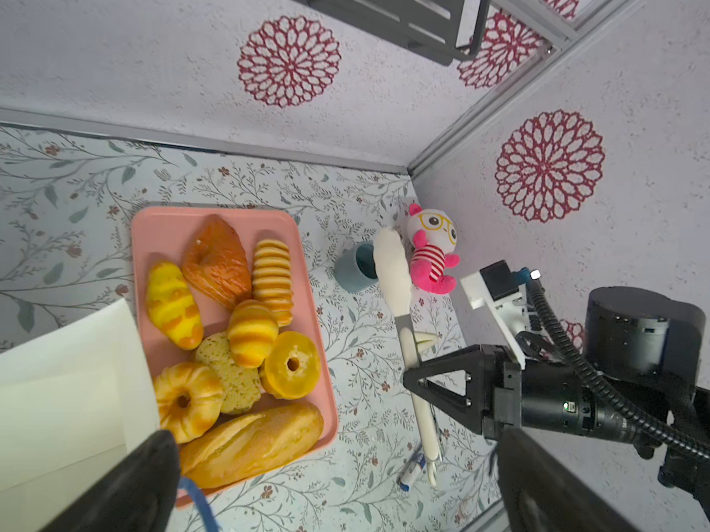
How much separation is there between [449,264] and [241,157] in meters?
0.490

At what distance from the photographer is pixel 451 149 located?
856 mm

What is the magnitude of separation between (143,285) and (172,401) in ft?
0.526

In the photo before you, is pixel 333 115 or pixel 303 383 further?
pixel 333 115

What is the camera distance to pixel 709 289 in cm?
53.2

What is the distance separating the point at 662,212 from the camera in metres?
0.564

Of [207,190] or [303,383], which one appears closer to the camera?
[303,383]

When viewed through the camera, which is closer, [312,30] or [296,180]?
[312,30]

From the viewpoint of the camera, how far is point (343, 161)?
0.782m

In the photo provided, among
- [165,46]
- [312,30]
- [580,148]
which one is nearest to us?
[165,46]

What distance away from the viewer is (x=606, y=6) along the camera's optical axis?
0.575 metres

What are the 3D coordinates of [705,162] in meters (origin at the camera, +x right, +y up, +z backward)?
(0.517, 0.144, -0.521)

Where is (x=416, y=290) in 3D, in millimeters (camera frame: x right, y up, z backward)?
(135, -51, -774)

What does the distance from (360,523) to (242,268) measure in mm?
412

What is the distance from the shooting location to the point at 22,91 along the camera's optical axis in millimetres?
443

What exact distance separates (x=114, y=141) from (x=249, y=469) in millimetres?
491

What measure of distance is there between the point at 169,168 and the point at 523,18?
0.616 metres

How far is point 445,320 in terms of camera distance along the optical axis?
2.612ft

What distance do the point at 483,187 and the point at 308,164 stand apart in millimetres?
417

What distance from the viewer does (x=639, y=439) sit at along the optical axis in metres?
0.278

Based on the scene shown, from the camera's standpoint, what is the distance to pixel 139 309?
45.5cm

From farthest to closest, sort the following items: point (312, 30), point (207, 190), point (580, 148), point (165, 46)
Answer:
point (580, 148)
point (207, 190)
point (312, 30)
point (165, 46)

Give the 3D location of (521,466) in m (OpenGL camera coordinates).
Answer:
(0.036, -0.041, -0.077)
